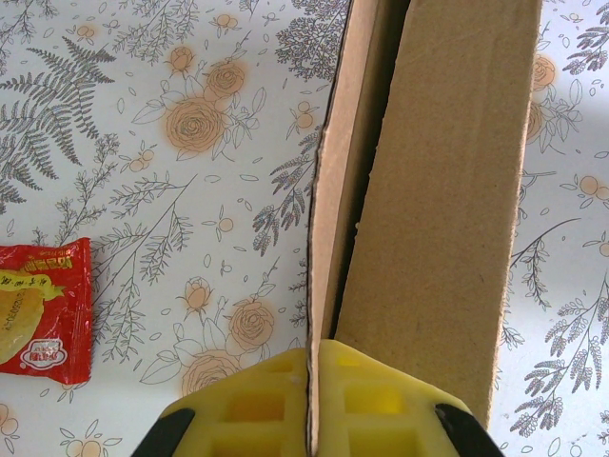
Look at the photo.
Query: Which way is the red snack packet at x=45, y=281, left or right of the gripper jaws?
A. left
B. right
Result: A
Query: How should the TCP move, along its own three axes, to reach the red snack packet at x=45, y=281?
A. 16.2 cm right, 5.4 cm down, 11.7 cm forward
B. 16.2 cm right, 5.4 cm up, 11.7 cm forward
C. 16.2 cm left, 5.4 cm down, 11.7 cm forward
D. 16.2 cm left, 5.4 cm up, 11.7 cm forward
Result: C
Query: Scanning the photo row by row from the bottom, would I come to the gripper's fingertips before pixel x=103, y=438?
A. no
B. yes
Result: A
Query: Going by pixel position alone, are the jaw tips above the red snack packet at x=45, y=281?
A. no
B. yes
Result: A
